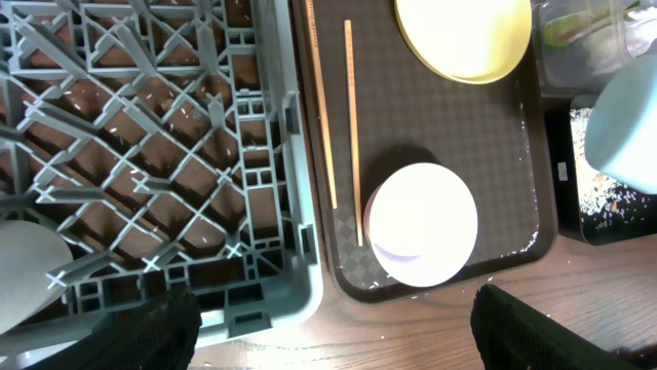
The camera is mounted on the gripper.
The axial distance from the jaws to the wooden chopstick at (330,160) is 249 millimetres.
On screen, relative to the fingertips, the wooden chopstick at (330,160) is higher.
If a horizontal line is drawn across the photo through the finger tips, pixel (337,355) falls below it.
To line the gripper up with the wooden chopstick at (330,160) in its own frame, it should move 1 millimetre to the left and 56 millimetres down.
